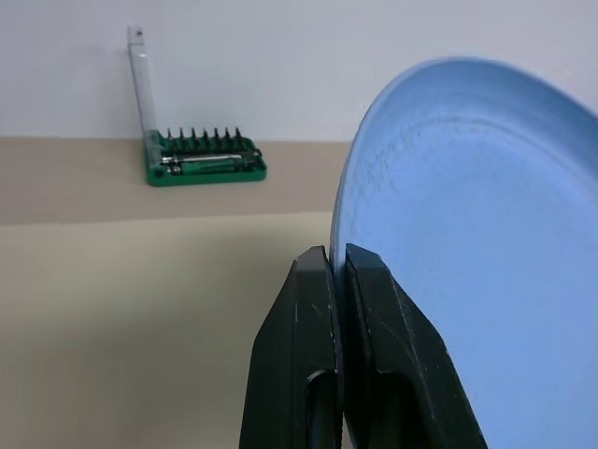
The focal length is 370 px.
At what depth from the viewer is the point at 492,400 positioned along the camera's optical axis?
0.12 meters

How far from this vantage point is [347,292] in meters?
0.08

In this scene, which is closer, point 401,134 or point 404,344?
point 404,344

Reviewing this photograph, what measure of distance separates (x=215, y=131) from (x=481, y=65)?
0.42 m

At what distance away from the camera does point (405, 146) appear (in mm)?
139

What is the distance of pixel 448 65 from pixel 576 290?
109 millimetres

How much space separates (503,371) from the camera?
0.12 m

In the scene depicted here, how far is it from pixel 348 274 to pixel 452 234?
2.85 inches

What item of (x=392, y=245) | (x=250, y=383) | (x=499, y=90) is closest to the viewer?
(x=250, y=383)

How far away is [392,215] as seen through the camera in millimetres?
127

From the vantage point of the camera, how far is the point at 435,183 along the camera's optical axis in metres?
0.14

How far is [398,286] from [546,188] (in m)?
0.14

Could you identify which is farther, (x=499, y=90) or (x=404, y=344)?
(x=499, y=90)

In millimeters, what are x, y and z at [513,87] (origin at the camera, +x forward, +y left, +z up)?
(161, -95, 61)

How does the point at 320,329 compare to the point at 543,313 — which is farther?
the point at 543,313

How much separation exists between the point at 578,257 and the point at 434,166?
0.283 feet

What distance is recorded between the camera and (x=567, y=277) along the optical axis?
0.516ft

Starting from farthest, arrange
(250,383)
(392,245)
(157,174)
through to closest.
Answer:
(157,174)
(392,245)
(250,383)

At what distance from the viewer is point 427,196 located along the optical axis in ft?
0.45

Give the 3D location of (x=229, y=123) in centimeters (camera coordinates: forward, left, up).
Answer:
(54.9, 10.4, 15.3)

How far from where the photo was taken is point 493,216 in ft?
0.49

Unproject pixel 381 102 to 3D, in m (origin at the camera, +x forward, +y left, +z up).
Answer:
(0.128, -0.029, 0.043)
